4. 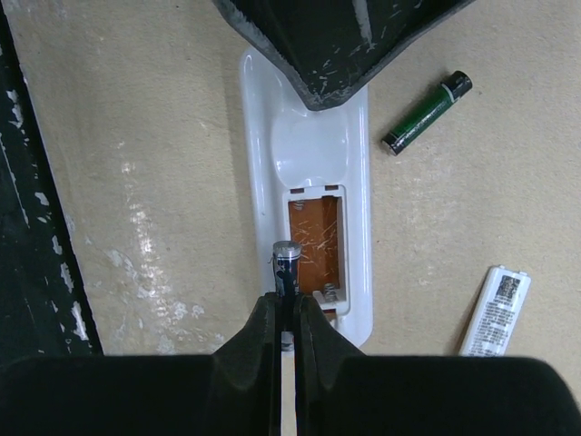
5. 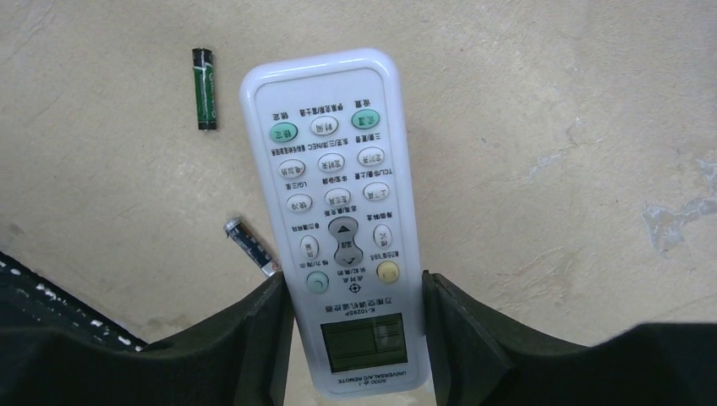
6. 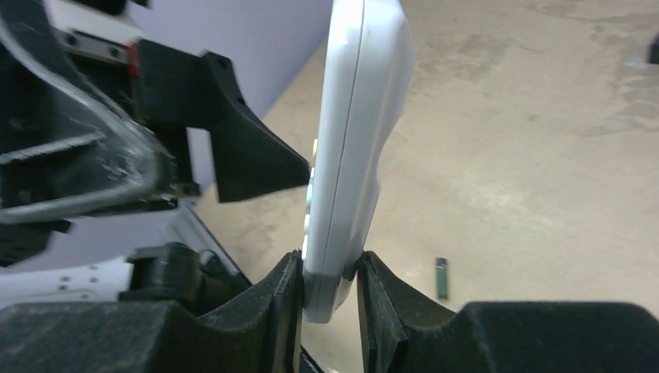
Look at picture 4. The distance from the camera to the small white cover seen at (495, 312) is 20 cm.
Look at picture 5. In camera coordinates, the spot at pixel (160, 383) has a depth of 5 cm.
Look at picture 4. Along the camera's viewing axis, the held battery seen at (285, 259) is 14 cm out.
